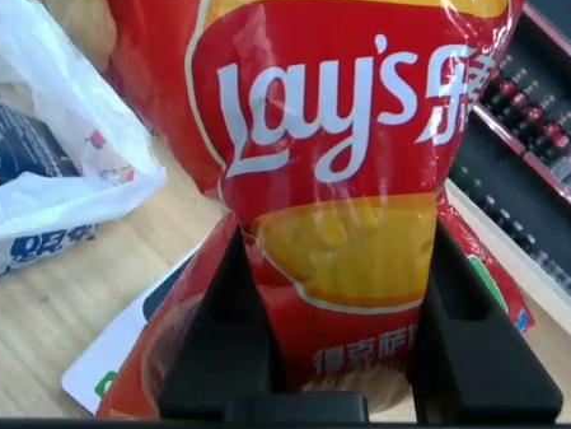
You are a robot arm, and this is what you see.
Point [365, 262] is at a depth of 0.068 m.
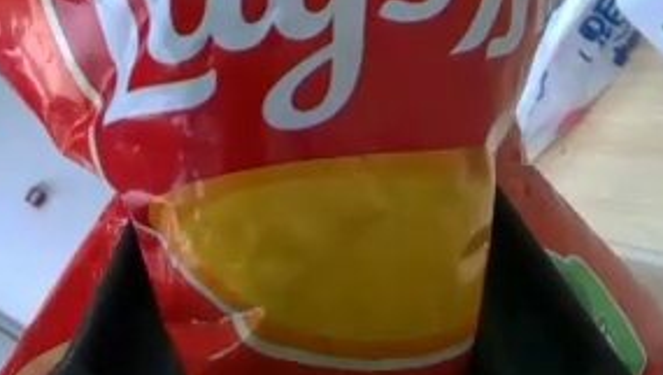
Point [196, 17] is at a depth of 0.064 m.
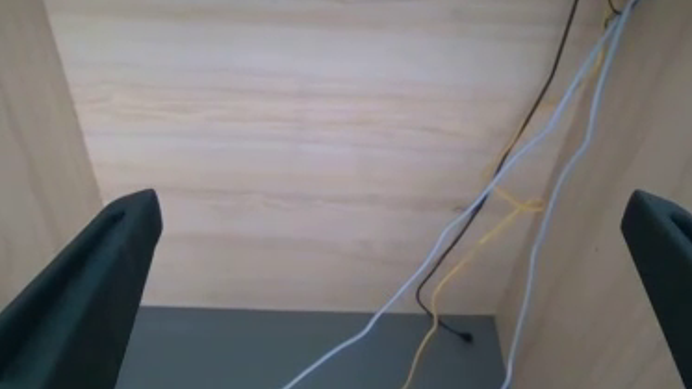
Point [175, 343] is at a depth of 1.169 m.
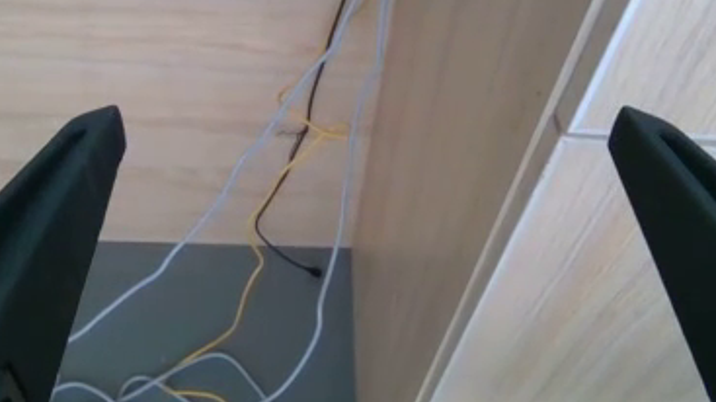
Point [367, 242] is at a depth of 1.010 m.
